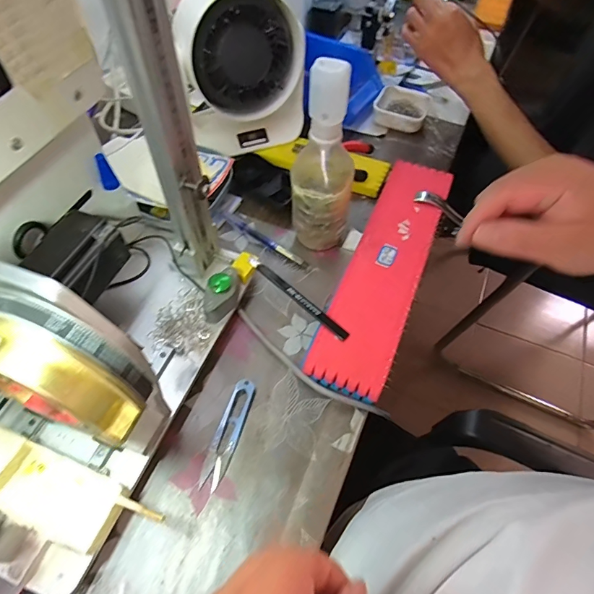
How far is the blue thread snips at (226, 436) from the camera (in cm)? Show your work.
Opposite edges: (246, 379), (199, 490)
Real span across the view ≈ 11.3 cm
Span in the image = √((246 - 199)² + (490 - 379)²) = 121 px
Focal length ≈ 430 px
Distance = focal length · real span / span in the image = 430 · 11.3 / 121 = 40.2 cm
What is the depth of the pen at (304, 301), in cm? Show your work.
Opposite edges: (251, 259), (347, 338)
Real span across the view ≈ 13.3 cm
Span in the image = √((347 - 251)² + (338 - 259)²) = 124 px
Distance = focal length · real span / span in the image = 430 · 13.3 / 124 = 46.1 cm
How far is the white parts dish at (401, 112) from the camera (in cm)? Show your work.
Opposite edges: (373, 102), (426, 115)
Real span across the view ≈ 8.6 cm
Span in the image = √((426 - 373)² + (115 - 102)²) = 55 px
Distance = focal length · real span / span in the image = 430 · 8.6 / 55 = 67.2 cm
